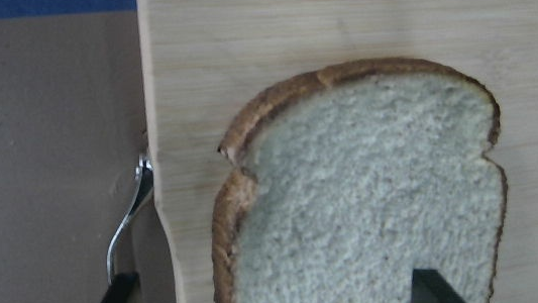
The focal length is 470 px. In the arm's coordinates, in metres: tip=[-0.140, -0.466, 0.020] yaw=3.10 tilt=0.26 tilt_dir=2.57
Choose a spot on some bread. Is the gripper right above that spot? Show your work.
Bread: at (362, 182)
Going straight down, the gripper lands at: (273, 286)
Offset right in the picture ≈ 0.030 m
Offset up in the picture ≈ 0.036 m
Picture right, in the arm's axes = (cos(yaw), sin(yaw)) = (cos(3.10), sin(3.10)) = (-0.999, 0.042)
Picture up, in the arm's axes = (-sin(yaw), cos(yaw)) = (-0.042, -0.999)
Move = offset right * picture right + offset up * picture up = 0.030 * (-0.999, 0.042) + 0.036 * (-0.042, -0.999) = (-0.031, -0.035) m
Target = tip + move = (-0.140, -0.466) + (-0.031, -0.035) = (-0.171, -0.501) m
Length of the move = sqrt((-0.031)^2 + (-0.035)^2) = 0.047 m
Lined up (within 0.02 m)? 0.047 >= 0.02, so no
